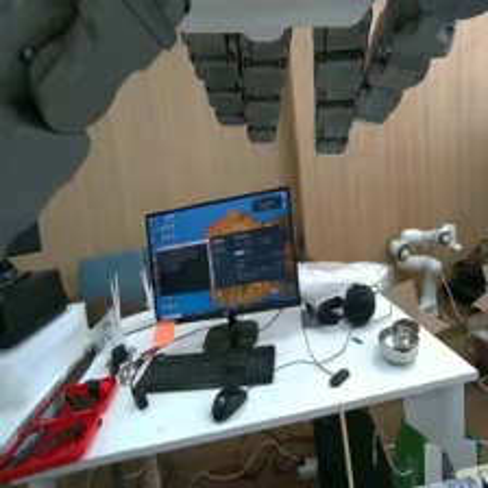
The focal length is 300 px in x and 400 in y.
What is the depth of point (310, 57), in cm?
241.5
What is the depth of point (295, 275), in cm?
106.5
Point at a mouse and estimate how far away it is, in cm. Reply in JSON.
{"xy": [227, 399], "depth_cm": 78.5}
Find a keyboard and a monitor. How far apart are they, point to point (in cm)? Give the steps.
Keyboard: pixel (240, 367), depth ≈ 93.7 cm
Monitor: pixel (229, 258), depth ≈ 109.1 cm
Difference across the image ≈ 25.5 cm
Depth difference = 109.1 − 93.7 = 15.4 cm
Total distance = √(difference across the image² + depth difference²) = √(25.5² + 15.4²) = 29.8 cm
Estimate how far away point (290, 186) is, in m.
2.795
